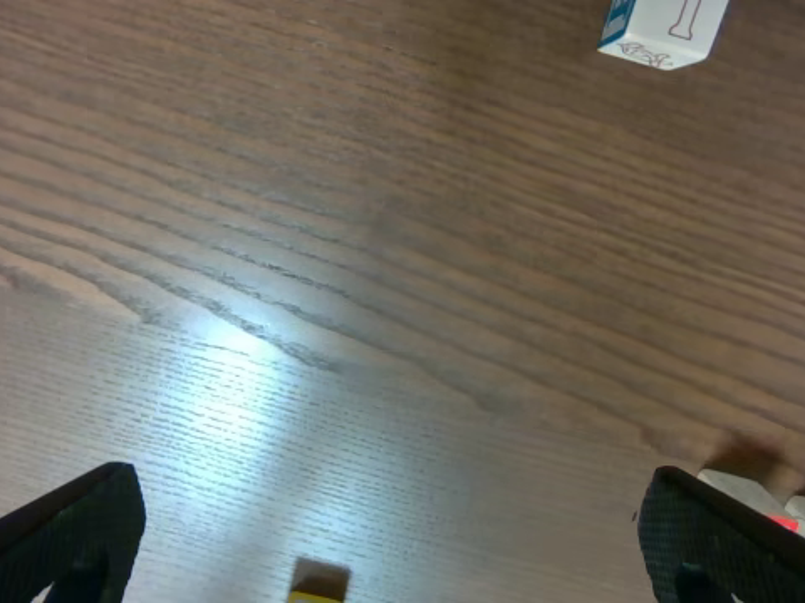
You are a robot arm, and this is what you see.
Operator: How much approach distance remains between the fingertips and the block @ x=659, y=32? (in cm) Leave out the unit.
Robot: 13.5
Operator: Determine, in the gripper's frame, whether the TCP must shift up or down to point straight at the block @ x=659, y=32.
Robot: up
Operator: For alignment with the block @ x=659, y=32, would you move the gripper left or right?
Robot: right
